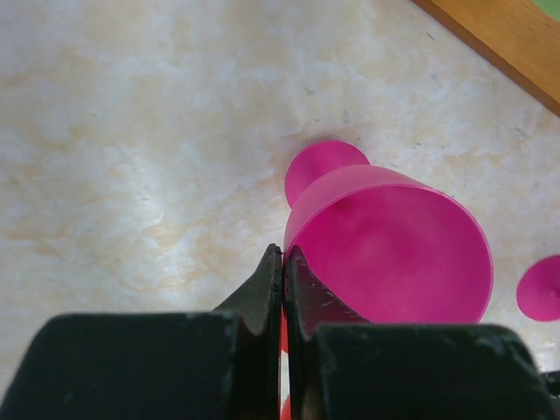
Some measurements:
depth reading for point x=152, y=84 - 27 centimeters
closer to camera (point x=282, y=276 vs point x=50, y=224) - Point x=282, y=276
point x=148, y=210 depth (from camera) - 30 centimeters
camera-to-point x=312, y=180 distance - 28 centimeters
